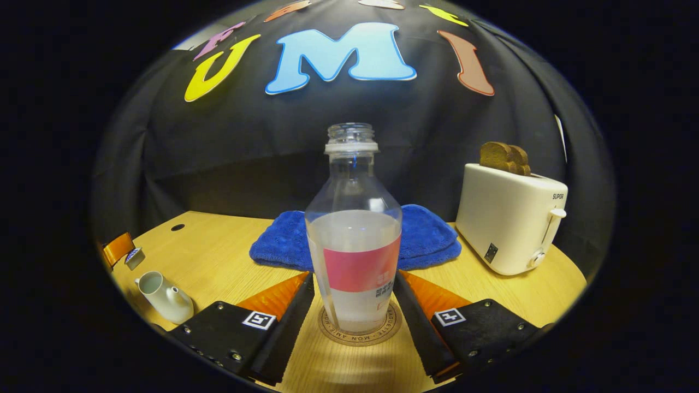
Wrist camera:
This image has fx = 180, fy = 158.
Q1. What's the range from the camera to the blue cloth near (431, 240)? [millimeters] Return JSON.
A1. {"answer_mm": 237}

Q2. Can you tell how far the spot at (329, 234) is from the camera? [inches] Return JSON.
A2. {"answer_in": 3.3}

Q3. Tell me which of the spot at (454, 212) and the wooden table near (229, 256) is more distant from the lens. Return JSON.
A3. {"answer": "spot at (454, 212)"}

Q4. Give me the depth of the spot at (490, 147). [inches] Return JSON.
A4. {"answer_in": 8.1}

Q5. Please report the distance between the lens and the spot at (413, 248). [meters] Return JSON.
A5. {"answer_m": 0.236}

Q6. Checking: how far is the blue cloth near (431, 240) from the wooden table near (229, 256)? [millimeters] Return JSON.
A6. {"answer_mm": 353}

